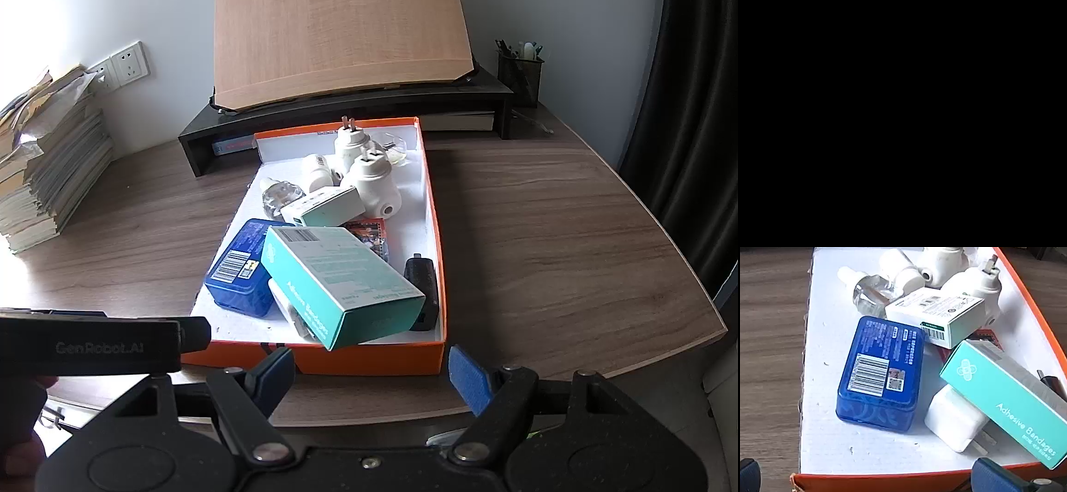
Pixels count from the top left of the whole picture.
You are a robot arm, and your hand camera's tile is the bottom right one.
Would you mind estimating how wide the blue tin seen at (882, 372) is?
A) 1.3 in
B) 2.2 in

B)

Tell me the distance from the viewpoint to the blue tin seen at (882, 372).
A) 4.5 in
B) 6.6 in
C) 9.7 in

C)

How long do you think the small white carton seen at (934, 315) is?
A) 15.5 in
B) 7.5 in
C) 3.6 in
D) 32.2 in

C)

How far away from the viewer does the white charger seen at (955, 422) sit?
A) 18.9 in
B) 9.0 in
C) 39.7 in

B)

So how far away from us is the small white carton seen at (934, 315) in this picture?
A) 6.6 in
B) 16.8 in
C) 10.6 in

C)

